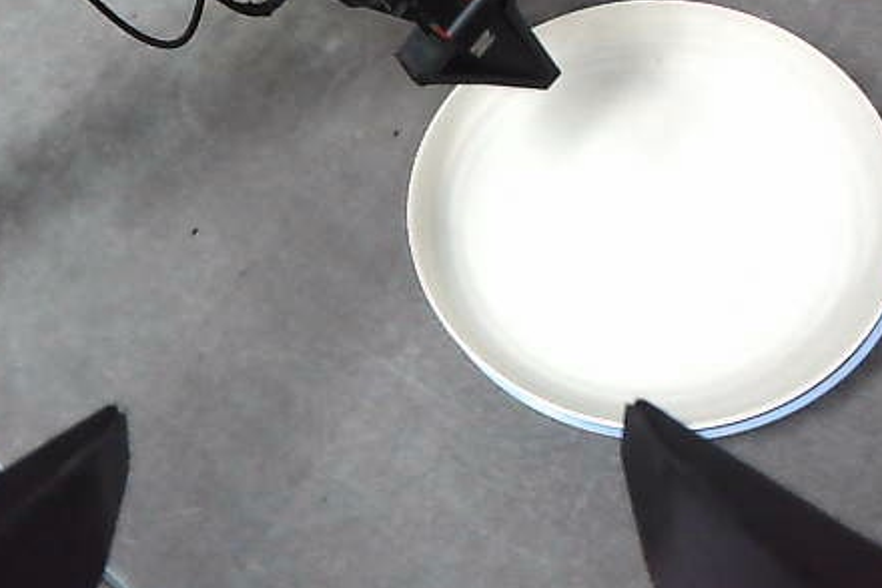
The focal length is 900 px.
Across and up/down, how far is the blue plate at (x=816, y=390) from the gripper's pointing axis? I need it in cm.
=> To center the blue plate at (x=816, y=390) on the tool axis, the gripper moves 16.7 centimeters right and 11.4 centimeters down.
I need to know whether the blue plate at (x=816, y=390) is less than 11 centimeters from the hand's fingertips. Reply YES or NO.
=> NO.
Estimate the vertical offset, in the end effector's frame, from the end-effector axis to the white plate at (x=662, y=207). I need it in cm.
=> For the arm to point straight at the white plate at (x=662, y=207), its up/down shift in the gripper's own frame is 7.4 centimeters down.
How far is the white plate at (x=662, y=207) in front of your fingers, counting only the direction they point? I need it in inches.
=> For the fingertips to be even with the white plate at (x=662, y=207), the arm must advance 11.1 inches.
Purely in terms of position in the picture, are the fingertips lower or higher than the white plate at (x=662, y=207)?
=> The fingertips are lower in the picture.
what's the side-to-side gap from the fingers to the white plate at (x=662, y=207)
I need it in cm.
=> The left/right gap between the gripper fingers and the white plate at (x=662, y=207) measures 13.1 centimeters right.
